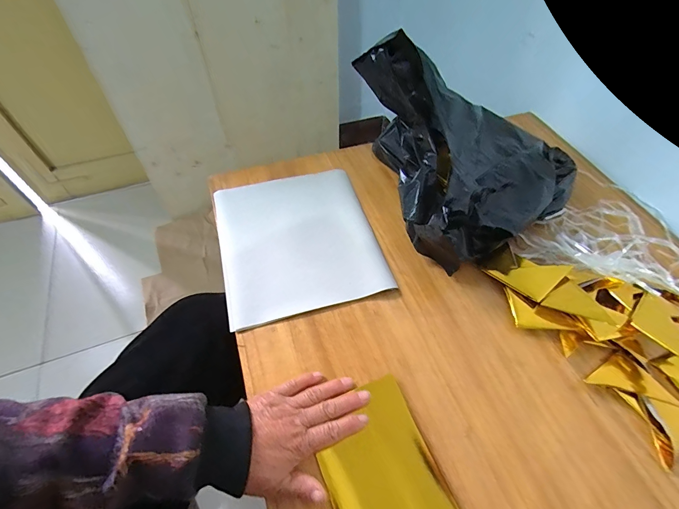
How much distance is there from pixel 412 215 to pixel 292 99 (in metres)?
0.753

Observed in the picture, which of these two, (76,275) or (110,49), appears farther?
(76,275)

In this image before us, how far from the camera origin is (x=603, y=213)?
0.536 m

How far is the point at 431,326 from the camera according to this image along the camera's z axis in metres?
0.427

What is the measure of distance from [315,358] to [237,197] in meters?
0.287

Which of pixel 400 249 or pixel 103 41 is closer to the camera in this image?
pixel 400 249

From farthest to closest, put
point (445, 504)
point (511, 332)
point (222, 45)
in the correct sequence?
1. point (222, 45)
2. point (511, 332)
3. point (445, 504)

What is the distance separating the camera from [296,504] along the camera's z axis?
1.039ft

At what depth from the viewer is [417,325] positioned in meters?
0.427

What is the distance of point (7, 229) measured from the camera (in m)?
1.017

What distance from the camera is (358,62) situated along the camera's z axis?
0.474 metres

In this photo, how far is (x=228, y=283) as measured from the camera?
1.483ft

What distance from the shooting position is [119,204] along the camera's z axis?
106.6 centimetres

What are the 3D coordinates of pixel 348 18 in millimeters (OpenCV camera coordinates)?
(28, -748, 1074)

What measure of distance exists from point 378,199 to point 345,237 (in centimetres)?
10.6

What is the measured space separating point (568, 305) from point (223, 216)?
1.579 feet

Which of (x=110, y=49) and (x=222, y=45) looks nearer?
(x=110, y=49)

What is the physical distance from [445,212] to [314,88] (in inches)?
31.89

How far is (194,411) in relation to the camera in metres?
0.296

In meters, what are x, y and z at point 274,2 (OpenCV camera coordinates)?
(-0.161, -0.624, 0.838)

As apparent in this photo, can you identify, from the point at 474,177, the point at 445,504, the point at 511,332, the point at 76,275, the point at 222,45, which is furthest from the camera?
the point at 76,275

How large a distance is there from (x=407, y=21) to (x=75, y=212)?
122.4 cm

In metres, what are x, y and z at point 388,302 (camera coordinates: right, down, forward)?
(0.064, 0.063, 0.443)
